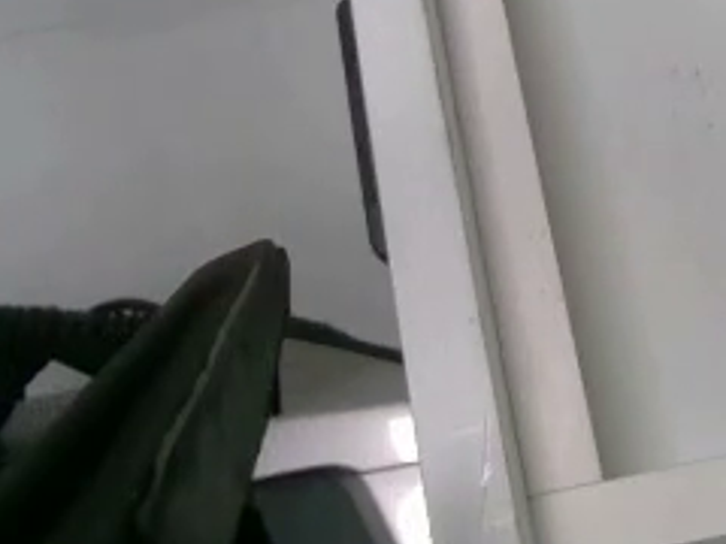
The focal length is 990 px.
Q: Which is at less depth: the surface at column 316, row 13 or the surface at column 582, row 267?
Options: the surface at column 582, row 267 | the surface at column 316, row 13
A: the surface at column 582, row 267
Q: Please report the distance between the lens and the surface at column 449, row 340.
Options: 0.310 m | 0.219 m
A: 0.219 m
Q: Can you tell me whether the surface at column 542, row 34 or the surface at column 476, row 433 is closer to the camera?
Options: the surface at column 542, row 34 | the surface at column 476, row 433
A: the surface at column 476, row 433
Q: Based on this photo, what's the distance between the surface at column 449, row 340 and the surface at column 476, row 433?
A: 0.022 m.
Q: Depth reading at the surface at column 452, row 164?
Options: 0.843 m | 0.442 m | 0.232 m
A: 0.232 m
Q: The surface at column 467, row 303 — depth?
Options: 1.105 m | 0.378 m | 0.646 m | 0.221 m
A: 0.221 m
